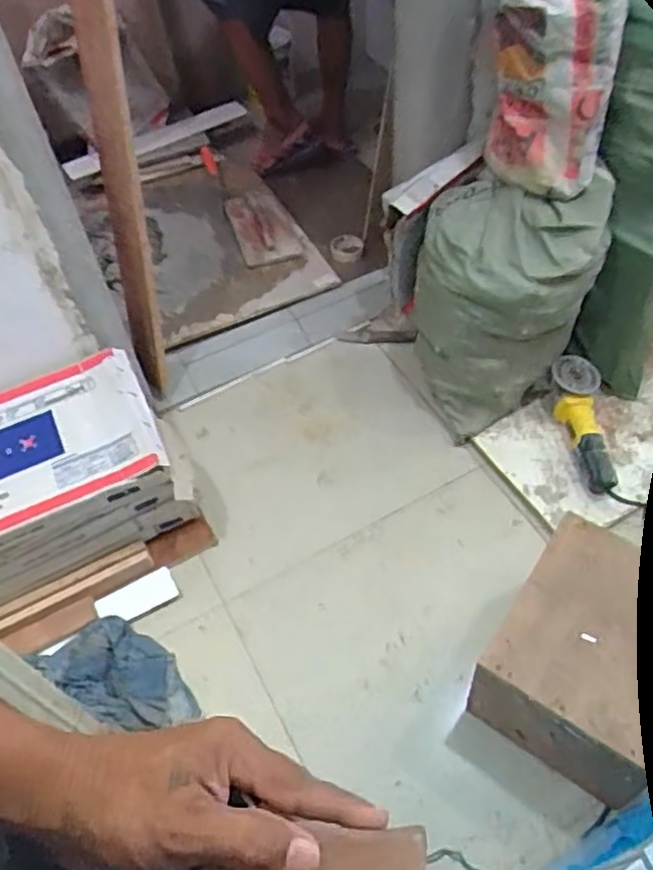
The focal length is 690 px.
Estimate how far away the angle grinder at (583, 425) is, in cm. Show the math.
Endpoints: (571, 354), (595, 494)
Real size: about 29.0 cm
Apparent size = sqrt((595 - 571)^2 + (494 - 354)^2) = 142 px
Depth = focal length * real size / apparent size = 690 * 29.0 / 142 = 140.9 cm
